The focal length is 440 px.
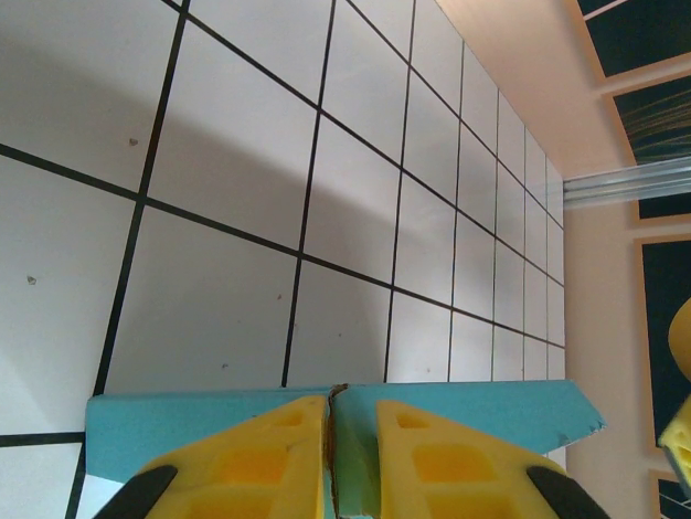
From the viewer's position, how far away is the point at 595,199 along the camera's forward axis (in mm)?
756

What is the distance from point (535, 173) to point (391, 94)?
0.38 meters

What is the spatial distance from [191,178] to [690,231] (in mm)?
763

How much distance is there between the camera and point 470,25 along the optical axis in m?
0.46

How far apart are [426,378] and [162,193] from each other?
261mm

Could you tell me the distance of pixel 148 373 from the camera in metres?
0.19

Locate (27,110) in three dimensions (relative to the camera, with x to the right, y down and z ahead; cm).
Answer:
(-12.0, -5.6, 16.2)

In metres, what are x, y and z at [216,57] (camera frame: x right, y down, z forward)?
(-0.068, -0.107, 0.230)

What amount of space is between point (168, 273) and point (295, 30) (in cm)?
17.8

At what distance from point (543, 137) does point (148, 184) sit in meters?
0.62

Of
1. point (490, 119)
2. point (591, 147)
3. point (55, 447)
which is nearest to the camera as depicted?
point (55, 447)

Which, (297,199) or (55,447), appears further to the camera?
(297,199)

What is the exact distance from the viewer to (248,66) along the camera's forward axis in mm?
246

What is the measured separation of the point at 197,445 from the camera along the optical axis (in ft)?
0.23

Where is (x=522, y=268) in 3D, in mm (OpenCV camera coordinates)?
(233, 12, 575)

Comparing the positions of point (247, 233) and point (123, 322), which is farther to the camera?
point (247, 233)

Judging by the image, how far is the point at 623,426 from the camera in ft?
2.16

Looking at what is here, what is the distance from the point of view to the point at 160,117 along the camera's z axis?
20.3cm

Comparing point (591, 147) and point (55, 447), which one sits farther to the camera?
point (591, 147)

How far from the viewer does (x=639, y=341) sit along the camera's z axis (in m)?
0.67

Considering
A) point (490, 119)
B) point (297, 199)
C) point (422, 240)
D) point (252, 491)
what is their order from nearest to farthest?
point (252, 491) < point (297, 199) < point (422, 240) < point (490, 119)

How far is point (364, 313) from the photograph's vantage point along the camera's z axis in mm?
311

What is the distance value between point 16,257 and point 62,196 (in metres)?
0.03
